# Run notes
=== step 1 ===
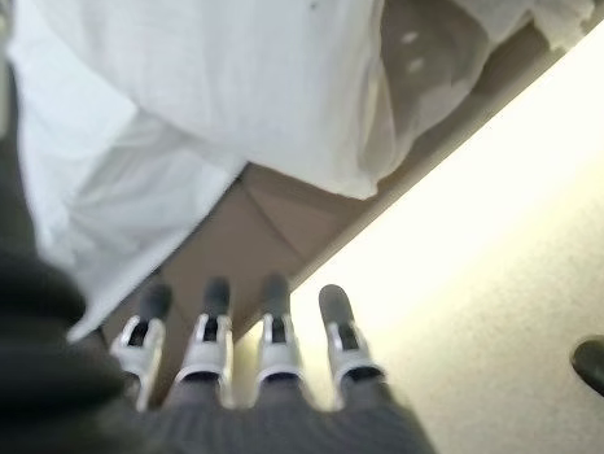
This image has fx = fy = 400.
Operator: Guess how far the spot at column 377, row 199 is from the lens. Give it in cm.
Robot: The depth is 46 centimetres.
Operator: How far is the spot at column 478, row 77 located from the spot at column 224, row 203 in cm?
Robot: 31 centimetres or so.
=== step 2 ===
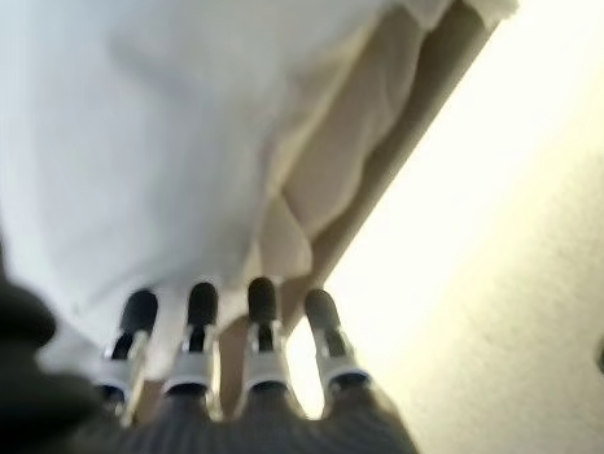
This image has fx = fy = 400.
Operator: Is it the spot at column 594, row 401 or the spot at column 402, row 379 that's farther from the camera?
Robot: My answer is the spot at column 402, row 379.
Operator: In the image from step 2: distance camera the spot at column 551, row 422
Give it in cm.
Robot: Somewhere near 44 centimetres.
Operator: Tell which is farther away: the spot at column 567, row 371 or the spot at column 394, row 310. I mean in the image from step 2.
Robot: I'd go with the spot at column 394, row 310.
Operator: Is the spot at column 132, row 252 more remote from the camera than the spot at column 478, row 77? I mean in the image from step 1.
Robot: Yes
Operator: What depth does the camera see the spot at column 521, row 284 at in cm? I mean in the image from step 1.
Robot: The camera is 53 centimetres from the spot at column 521, row 284.
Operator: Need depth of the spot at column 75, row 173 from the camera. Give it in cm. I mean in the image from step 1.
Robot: Maybe 48 centimetres.
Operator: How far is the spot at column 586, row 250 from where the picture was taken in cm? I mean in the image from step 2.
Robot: 45 centimetres, roughly.
